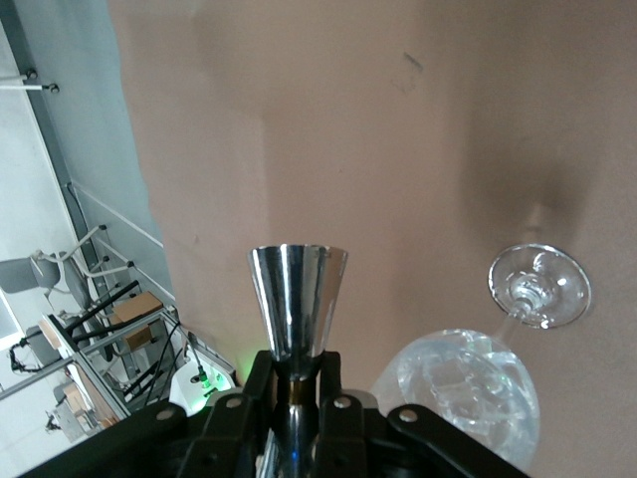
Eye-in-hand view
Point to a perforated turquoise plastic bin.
Not in view.
